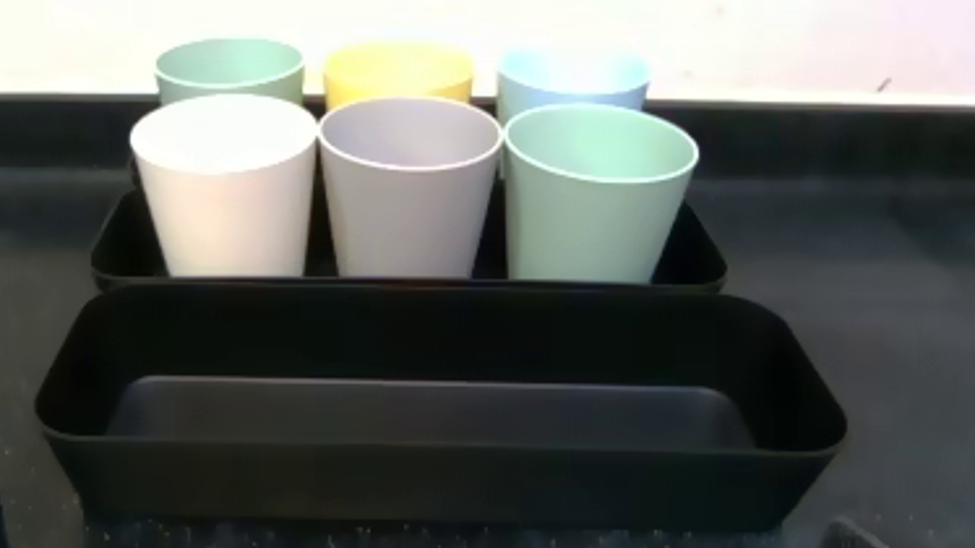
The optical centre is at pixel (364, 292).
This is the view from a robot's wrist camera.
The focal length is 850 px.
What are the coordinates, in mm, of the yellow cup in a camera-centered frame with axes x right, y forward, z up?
8, 440, 116

